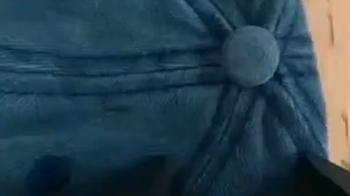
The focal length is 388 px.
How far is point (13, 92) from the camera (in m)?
0.099
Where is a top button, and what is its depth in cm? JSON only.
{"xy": [250, 55], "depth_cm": 10.7}
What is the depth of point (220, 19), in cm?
11.0
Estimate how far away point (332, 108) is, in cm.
11.7
